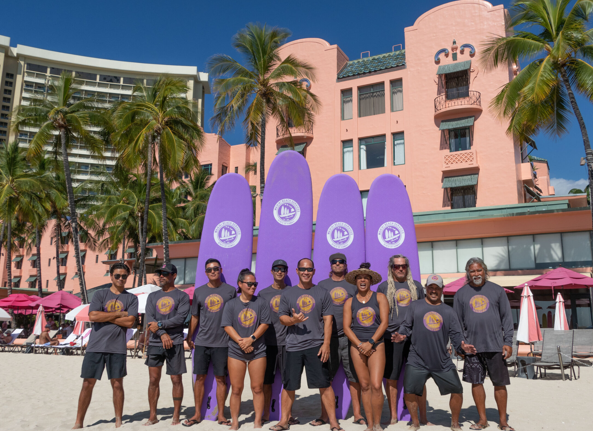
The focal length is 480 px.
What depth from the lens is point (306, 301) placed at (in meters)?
5.14

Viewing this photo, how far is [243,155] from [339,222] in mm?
33756

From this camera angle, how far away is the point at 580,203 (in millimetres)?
29126

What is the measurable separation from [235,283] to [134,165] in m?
16.6

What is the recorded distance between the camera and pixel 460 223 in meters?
20.5

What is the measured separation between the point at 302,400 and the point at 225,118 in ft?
53.0

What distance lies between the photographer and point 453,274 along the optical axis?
67.6ft

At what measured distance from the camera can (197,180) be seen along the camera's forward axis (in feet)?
120

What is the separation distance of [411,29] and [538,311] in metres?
16.3

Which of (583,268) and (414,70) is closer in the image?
(583,268)

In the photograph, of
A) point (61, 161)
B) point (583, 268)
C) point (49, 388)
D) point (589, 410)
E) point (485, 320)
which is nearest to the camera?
point (485, 320)

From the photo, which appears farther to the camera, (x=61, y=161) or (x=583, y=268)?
(x=61, y=161)

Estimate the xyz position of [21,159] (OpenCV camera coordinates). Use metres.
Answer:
(-16.59, -3.39, 29.51)

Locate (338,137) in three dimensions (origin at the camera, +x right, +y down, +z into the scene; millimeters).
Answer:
(2385, -4405, 27461)

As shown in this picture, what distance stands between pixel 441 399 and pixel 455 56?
21.9 m

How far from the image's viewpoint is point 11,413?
6073 millimetres

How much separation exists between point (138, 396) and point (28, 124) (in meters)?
18.5

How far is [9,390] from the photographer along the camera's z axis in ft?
26.2

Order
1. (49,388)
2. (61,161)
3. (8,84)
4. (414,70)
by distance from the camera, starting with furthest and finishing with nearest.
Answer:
(8,84) → (61,161) → (414,70) → (49,388)

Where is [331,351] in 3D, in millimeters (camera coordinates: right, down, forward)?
(393, 1510, 5380)

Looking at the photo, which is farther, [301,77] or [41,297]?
[301,77]

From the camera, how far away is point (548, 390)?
314 inches

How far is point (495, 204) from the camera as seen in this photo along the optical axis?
23.0 m
